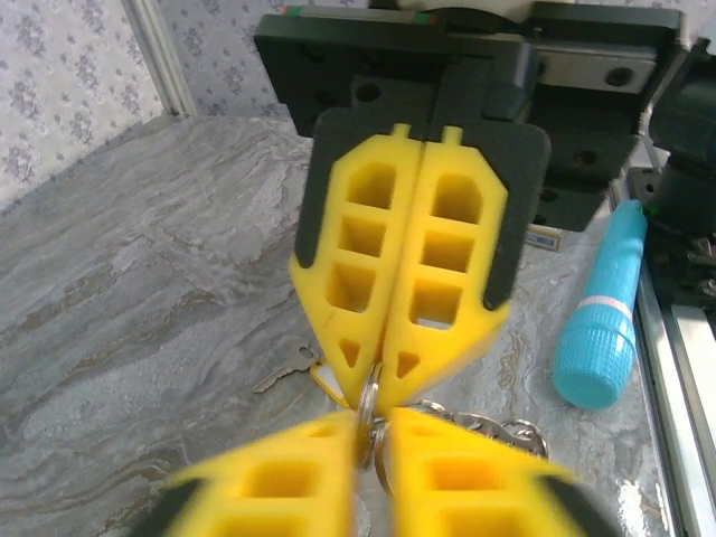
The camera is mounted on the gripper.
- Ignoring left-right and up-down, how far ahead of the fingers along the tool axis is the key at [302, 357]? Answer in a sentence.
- Counting only the direction the gripper points, the key at [302, 357] is ahead of the jaw tips by 0.200 meters.
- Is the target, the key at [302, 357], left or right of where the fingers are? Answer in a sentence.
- The lateral correction needed for the key at [302, 357] is to the left.
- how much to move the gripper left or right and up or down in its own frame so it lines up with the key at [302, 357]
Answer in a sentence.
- In the gripper's frame, pointing the fingers straight at the key at [302, 357] calls for a shift of 0.049 meters left and 0.131 meters down.
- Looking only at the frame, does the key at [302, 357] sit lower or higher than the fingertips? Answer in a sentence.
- The key at [302, 357] is higher in the frame.
